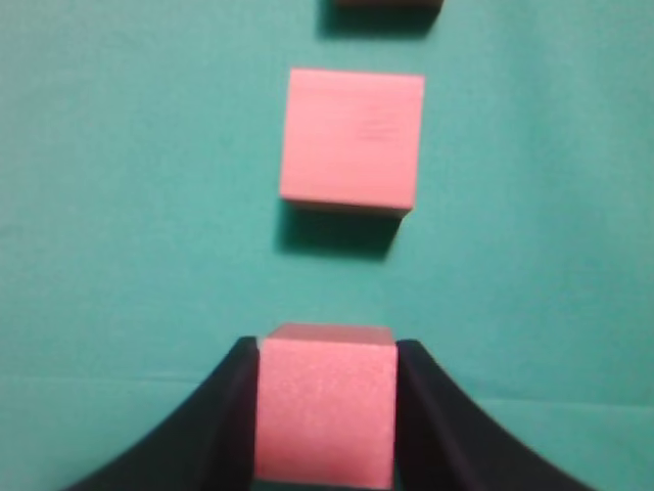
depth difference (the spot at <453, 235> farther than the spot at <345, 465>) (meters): 0.030
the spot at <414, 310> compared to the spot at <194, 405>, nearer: spot at <194, 405>
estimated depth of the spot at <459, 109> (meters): 0.140
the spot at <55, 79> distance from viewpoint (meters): 0.151
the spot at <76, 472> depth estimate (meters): 0.142
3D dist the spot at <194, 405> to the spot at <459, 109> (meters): 0.102
